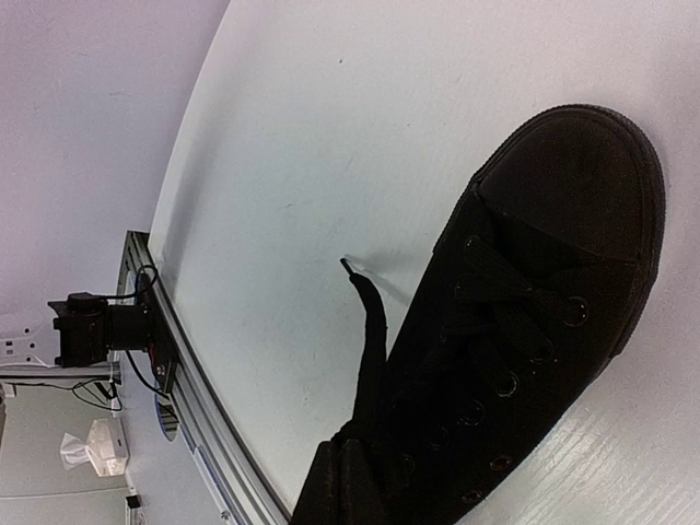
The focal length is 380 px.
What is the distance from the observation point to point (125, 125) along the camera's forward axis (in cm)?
47.9

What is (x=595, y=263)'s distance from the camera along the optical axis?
99 mm

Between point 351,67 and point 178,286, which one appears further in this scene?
point 178,286

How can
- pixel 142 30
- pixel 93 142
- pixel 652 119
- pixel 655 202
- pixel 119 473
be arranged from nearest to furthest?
1. pixel 655 202
2. pixel 652 119
3. pixel 142 30
4. pixel 93 142
5. pixel 119 473

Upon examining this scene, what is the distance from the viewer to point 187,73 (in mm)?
489

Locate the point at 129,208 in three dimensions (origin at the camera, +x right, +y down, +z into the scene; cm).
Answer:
(-35.2, -9.1, 55.4)

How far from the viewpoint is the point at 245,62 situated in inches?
14.86

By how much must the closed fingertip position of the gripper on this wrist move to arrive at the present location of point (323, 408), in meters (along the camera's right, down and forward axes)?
(-0.015, 0.047, 0.150)

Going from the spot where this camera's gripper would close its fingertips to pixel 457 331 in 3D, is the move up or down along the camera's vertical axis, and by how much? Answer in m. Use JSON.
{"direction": "up", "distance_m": 0.027}

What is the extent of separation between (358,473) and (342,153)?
210mm

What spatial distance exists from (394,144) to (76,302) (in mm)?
412

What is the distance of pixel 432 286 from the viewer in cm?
15.2

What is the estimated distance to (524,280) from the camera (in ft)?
0.365

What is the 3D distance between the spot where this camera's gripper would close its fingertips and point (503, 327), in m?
0.062

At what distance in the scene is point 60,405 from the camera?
1277 millimetres

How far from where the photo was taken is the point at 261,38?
14.00 inches

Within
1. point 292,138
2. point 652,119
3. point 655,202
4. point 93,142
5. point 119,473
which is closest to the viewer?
point 655,202

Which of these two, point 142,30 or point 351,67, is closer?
point 351,67

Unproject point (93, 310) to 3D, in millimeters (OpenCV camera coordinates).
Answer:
(-309, 58, 398)

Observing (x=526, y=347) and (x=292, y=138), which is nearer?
(x=526, y=347)

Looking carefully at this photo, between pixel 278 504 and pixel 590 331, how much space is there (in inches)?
11.21

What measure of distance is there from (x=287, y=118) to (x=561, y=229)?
0.252 metres

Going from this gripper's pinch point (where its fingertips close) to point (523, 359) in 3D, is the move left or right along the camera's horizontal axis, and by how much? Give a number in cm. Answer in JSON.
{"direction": "right", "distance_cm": 5.6}

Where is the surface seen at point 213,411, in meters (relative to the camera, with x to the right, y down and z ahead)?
(-0.130, 0.150, 0.348)

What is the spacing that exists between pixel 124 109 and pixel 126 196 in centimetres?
14.3

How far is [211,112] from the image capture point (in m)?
0.428

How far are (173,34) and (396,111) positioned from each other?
1.424 feet
